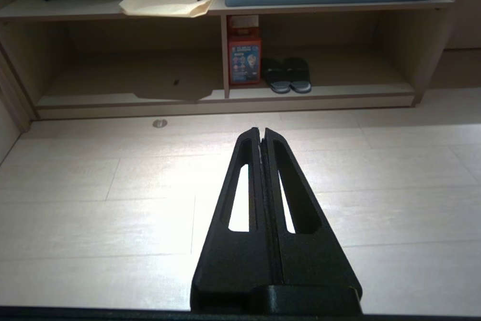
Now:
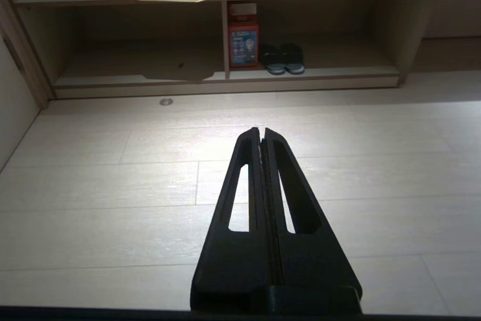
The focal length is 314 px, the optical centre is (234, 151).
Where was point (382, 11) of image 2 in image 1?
[395, 23]
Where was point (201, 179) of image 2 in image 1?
[198, 219]
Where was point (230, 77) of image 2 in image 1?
[230, 96]
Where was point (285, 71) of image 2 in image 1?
[290, 89]
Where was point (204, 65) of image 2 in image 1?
[201, 82]
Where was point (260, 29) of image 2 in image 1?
[263, 43]
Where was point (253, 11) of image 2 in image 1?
[255, 24]
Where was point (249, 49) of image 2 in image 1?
[251, 65]
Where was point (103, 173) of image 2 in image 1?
[87, 211]
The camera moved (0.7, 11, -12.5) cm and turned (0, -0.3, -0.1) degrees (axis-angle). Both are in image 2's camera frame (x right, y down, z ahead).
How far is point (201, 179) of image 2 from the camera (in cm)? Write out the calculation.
Match in image 1: (198, 219)
Lens distortion: small
With the camera's turn undone = (198, 219) rotated by (0, 0.3, 0.1) degrees = (200, 219)
Shift in y = 219 − 179 = 40 px
Pixels from centre = 219 − 151 = 68 px
Depth = (focal length × move down − pixels from centre × move ahead) / shift = (314 × 11 − 68 × (-12.5)) / 40 = (3454 − (-850)) / 40 = 4304 / 40 = 107.6 cm
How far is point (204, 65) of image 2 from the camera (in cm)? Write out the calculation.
Match in image 1: (201, 82)
Lens distortion: small
With the camera's turn undone = (201, 82) rotated by (0, 0.3, 0.1) degrees = (203, 82)
Shift in y = 82 − 65 = 17 px
Pixels from centre = 82 − 151 = -69 px
Depth = (focal length × move down − pixels from centre × move ahead) / shift = (314 × 11 − (-69) × (-12.5)) / 17 = (3454 − 862.5) / 17 = 2591.5 / 17 = 152.4 cm
